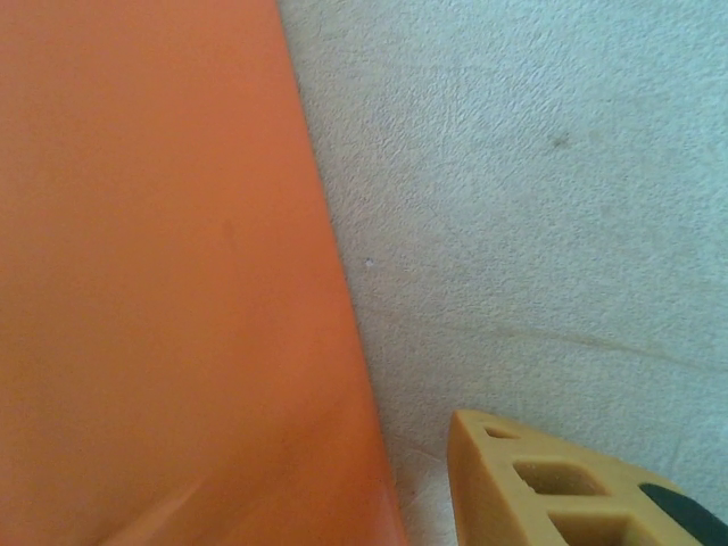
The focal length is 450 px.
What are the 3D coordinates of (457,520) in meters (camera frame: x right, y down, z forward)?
(0.019, 0.048, 0.086)

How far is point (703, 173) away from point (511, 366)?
45mm

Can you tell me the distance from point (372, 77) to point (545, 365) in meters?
0.06

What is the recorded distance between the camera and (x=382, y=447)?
10.0cm

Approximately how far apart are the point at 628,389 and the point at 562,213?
3.3cm

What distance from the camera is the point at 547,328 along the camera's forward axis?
82 millimetres

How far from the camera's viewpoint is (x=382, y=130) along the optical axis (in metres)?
0.09

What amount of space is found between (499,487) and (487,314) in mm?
32

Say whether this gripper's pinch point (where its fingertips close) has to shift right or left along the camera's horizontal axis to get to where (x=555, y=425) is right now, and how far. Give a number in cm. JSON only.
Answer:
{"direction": "right", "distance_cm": 3.6}

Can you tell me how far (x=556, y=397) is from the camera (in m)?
0.08

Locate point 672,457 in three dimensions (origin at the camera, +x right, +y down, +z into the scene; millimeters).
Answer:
(55, 33, 78)

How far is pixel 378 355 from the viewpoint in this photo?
0.320 feet

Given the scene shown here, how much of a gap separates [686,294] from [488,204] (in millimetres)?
35

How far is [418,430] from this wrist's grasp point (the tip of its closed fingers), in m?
0.01

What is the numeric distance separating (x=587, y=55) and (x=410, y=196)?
1.47 inches

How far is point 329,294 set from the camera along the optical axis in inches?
3.56

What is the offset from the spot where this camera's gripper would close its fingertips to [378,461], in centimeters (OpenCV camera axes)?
(0.3, 0.8, 0.4)

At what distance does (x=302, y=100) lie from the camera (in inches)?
3.64

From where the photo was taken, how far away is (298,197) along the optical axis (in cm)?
8.6

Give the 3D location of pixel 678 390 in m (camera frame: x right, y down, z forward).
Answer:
(0.054, 0.020, 0.075)

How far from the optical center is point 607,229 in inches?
2.95
